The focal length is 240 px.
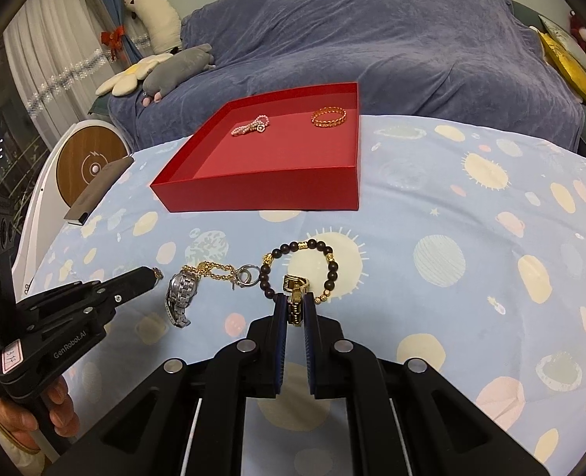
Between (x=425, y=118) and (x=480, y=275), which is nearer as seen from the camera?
(x=480, y=275)

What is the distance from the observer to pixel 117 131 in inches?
36.07

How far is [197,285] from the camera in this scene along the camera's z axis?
0.21 meters

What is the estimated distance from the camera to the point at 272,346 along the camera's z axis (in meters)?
0.08

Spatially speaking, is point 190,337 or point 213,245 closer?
point 190,337

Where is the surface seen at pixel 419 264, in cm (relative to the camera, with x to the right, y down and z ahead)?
(10.0, 2.1, 16.9)

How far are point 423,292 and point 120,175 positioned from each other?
0.61 m

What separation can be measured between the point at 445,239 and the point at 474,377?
117 millimetres

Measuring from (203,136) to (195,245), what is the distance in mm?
203

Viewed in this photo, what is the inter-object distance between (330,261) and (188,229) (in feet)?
0.55

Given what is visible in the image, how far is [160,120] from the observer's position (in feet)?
2.94

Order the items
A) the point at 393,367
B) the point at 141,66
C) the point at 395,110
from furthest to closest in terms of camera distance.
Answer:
the point at 141,66
the point at 395,110
the point at 393,367

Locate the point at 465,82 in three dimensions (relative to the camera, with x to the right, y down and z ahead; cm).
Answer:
(54.5, -49.3, 48.4)

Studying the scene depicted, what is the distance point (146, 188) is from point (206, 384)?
1.305ft

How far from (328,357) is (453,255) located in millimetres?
151

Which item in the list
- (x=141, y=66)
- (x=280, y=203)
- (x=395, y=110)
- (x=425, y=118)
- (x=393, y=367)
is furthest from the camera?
(x=141, y=66)

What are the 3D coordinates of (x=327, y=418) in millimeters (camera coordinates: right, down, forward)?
(22, 114, 118)

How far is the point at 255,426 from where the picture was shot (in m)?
0.12

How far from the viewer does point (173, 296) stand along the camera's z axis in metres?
0.19

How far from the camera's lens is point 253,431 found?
0.12 meters

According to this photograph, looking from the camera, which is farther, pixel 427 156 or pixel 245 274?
pixel 427 156

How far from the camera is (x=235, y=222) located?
245 mm

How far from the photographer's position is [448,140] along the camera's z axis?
25.6 cm
